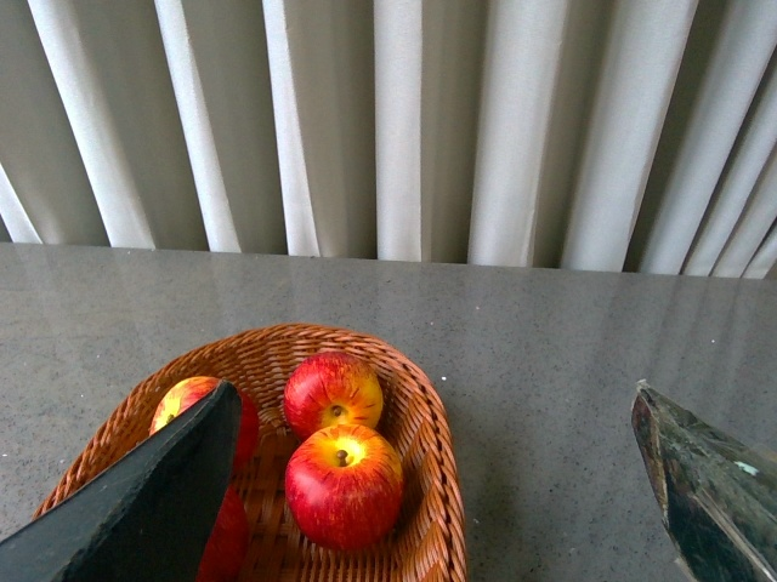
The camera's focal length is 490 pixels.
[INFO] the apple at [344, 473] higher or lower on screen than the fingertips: Lower
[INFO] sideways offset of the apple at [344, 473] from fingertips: Left 1.3 in
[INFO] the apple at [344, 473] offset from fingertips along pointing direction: 4.3 in
